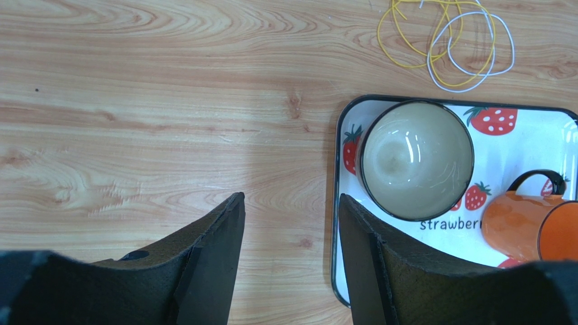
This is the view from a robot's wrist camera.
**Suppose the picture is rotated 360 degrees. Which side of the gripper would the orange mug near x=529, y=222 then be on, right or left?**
Right.

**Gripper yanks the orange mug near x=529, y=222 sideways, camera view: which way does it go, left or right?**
Left.

